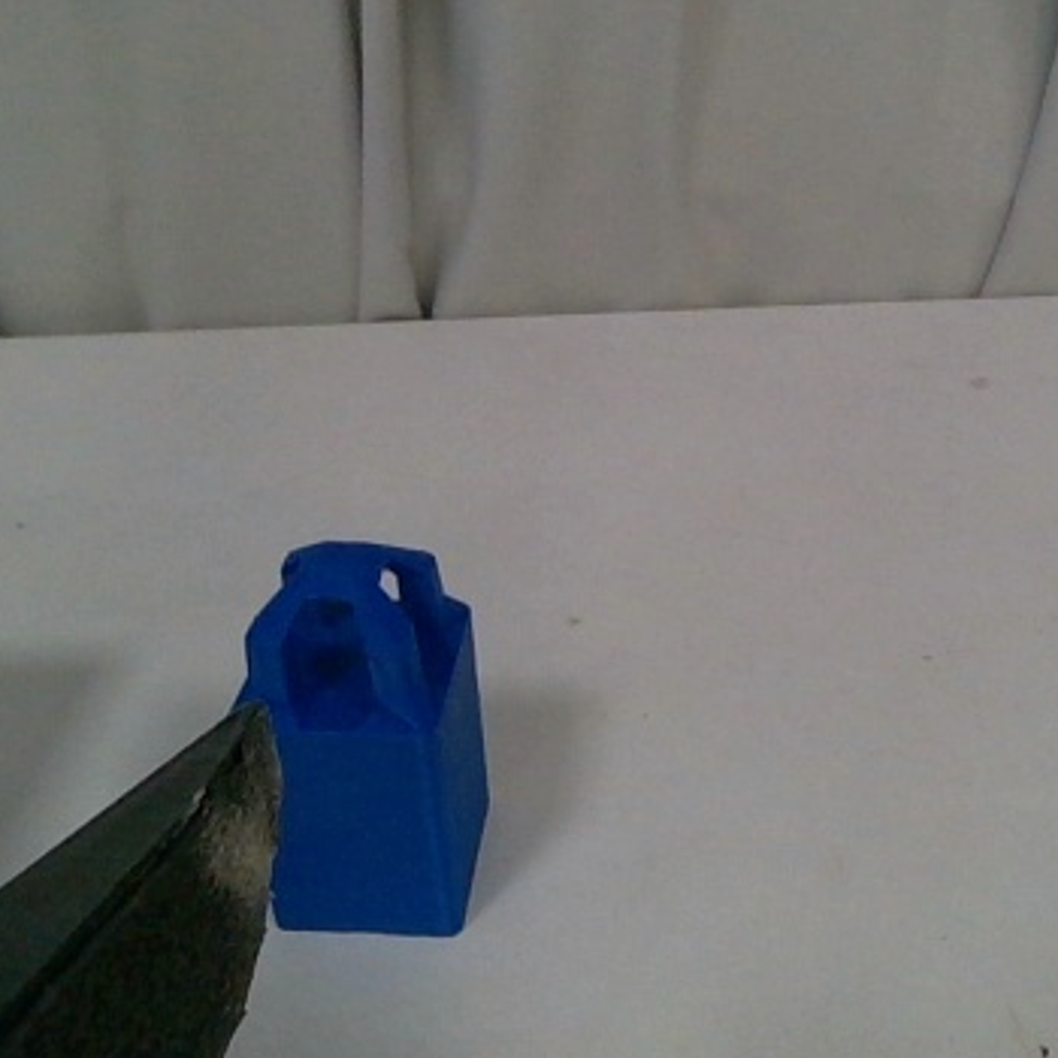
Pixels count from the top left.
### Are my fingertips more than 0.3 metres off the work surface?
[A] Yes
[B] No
[B] No

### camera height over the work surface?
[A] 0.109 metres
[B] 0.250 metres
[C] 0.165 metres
[B] 0.250 metres

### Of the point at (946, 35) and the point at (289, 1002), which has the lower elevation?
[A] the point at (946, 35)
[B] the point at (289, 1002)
[B] the point at (289, 1002)

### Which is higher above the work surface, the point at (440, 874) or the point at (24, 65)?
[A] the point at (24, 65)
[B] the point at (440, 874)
[A] the point at (24, 65)

